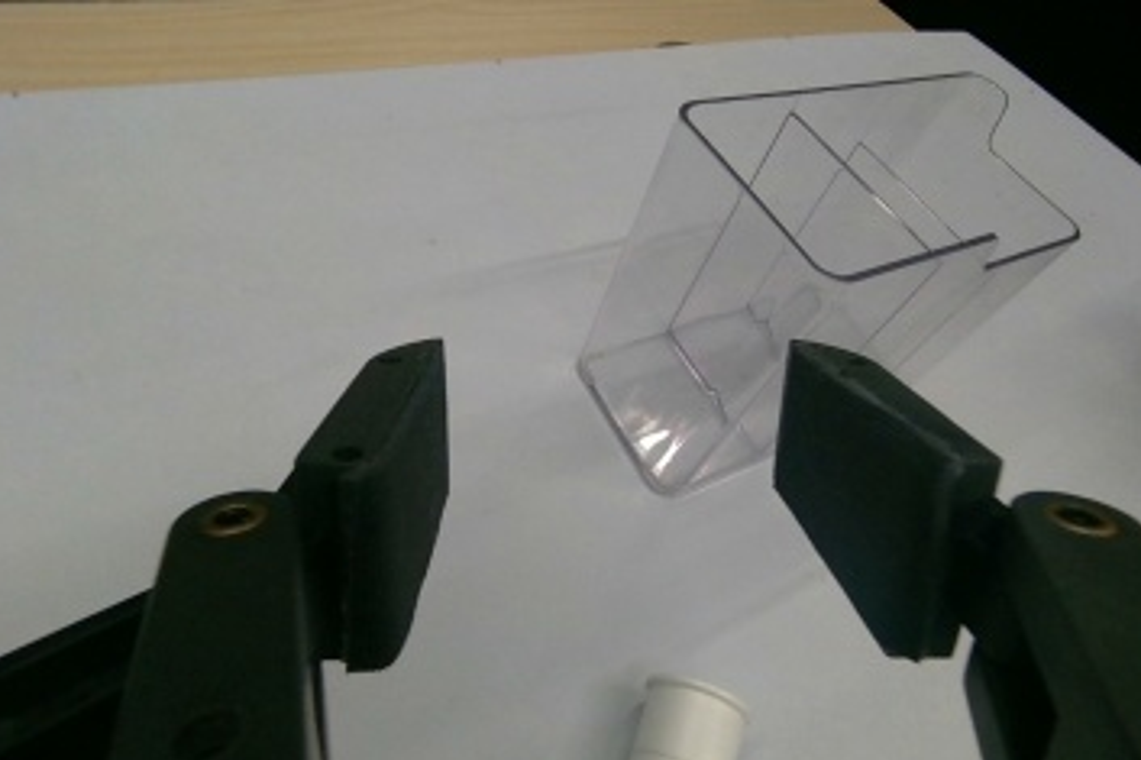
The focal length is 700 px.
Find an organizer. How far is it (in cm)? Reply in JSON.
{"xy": [848, 218], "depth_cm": 23.4}
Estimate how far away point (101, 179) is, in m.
0.240
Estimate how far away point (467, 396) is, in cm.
22.7
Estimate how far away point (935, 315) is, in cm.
19.8
